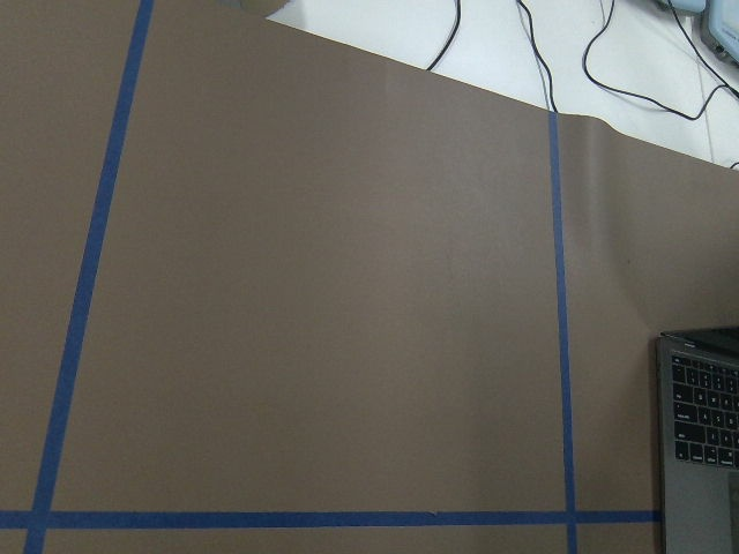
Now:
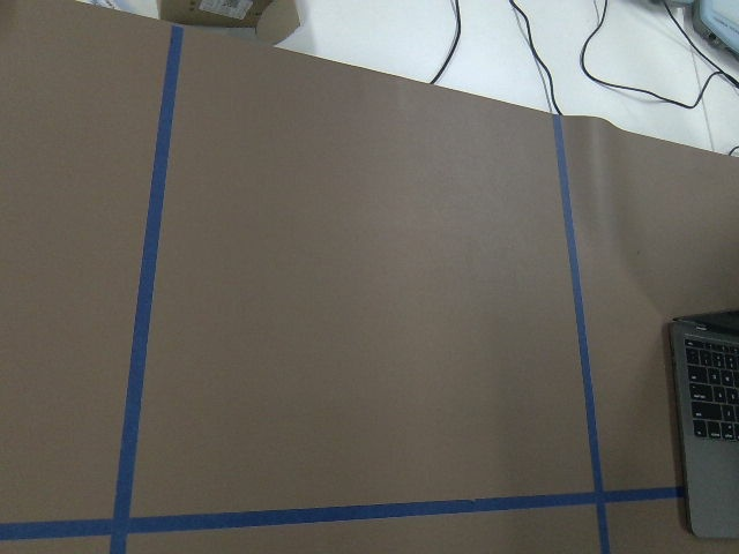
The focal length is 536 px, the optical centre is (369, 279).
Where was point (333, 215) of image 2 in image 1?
[305, 198]
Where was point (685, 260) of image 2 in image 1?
[677, 273]
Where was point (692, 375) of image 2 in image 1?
[677, 394]
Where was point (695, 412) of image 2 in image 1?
[678, 433]
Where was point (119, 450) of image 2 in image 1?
[45, 436]
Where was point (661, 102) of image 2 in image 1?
[662, 110]
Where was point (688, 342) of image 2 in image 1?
[675, 358]
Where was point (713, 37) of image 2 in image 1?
[720, 49]
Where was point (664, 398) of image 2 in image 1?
[646, 416]
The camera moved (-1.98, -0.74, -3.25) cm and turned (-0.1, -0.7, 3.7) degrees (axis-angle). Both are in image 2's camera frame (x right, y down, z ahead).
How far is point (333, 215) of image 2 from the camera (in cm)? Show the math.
Match in image 1: (305, 198)
Lens distortion: small
Without the rotation = (305, 198) rotated by (0.1, 0.7, -3.7) degrees = (306, 201)
Shift in x = 306 - 333 = -27 px
Pixels from centre = 306 - 369 = -63 px
Depth = (focal length * move right - pixels from centre * move ahead) / shift = (536 * (-1.98) - (-63) * (-3.25)) / (-27) = (-1061.28 - 204.75) / (-27) = -1266.03 / (-27) = 46.9 cm
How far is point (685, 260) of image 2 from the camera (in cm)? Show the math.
Match in image 1: (677, 273)
Lens distortion: small
Without the rotation = (677, 273) rotated by (0.1, 0.7, -3.7) degrees = (685, 252)
Shift in y = 252 - 260 = -8 px, too small to triangulate
Depth: about 61.0 cm
